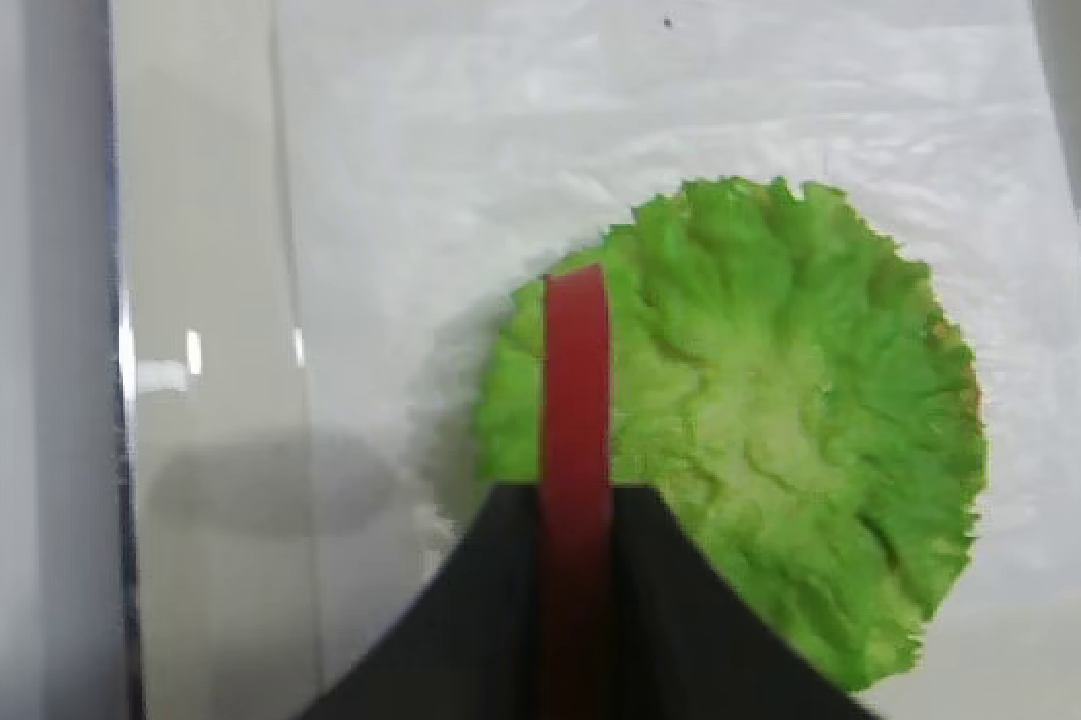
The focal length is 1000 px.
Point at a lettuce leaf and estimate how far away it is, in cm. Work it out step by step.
Location: (784, 435)
Edge pixels: (615, 229), (967, 556)
Size in pixels = sqrt((967 - 615)**2 + (556 - 229)**2) = 480 px
True size ~ 10.7 cm
Depth = focal length * true size / size in pixels = 1000 * 10.7 / 480 = 22.3 cm
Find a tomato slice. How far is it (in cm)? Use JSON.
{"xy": [578, 361], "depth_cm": 10.5}
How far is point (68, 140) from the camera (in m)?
0.220
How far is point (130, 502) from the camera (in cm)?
20.1
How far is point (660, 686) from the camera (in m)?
0.076
